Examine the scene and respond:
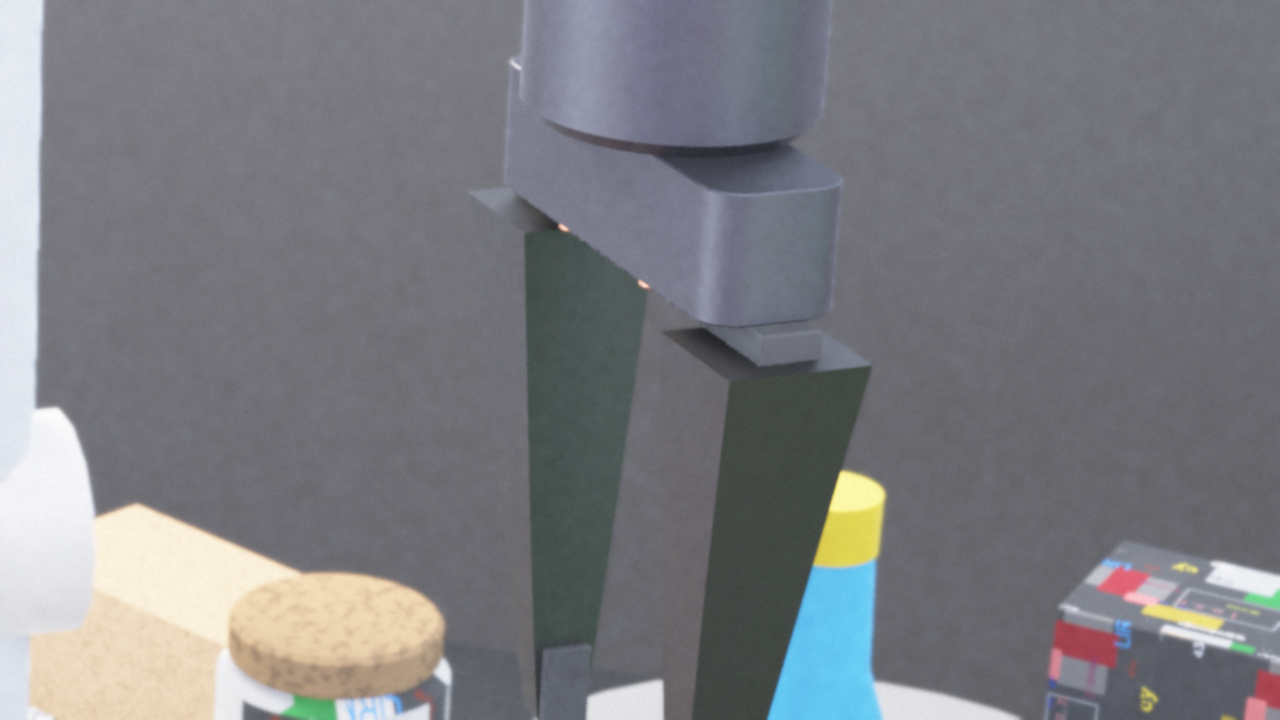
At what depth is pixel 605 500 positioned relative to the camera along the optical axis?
0.804 meters

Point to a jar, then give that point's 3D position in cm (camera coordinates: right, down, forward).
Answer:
(333,653), at (-9.8, 9.4, 127.9)

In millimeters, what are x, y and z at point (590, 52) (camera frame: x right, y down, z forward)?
(-9, -55, 717)

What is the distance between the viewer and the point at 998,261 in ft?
5.664

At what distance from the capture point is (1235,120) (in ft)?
5.507

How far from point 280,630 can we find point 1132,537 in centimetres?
56.6

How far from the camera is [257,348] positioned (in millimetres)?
1835

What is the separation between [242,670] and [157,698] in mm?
149

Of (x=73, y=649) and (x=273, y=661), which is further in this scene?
(x=73, y=649)

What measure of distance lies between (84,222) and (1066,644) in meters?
0.797

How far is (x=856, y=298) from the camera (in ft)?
5.739

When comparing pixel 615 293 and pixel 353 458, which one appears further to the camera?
pixel 353 458

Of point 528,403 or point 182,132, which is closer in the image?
point 528,403

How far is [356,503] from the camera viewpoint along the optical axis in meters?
1.847

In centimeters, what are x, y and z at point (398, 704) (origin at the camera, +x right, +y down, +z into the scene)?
(-7.8, 11.1, 128.8)

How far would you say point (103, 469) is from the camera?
187.7 centimetres

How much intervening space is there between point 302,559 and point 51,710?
0.398m

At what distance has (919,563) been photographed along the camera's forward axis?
5.846 feet
